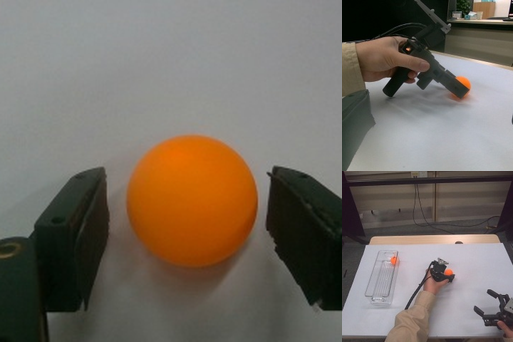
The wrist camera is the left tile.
(1) How wide should I open the fingers to get around the orange ball near <191, 200>? Reply in plain English.
Solution: My estimate is 0.036 m.
